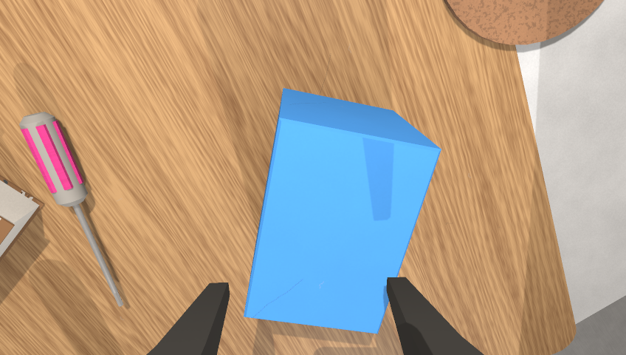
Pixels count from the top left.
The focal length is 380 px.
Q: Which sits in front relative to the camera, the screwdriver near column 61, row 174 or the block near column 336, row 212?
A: The block.
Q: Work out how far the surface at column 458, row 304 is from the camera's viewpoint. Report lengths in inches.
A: 9.8 inches.
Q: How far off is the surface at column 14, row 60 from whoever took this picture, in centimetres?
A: 18.0 centimetres.
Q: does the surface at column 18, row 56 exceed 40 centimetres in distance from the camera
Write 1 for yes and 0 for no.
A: 0
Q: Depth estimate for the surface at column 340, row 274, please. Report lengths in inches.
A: 5.9 inches.
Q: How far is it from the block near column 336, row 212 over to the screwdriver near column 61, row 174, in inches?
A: 5.6 inches.
